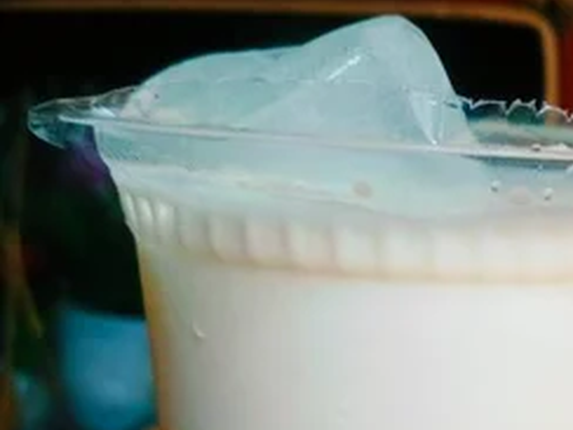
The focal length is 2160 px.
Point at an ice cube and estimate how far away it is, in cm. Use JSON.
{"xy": [322, 121], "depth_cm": 31.5}
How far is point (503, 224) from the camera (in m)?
0.294
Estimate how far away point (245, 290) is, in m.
0.300
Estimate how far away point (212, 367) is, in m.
0.309
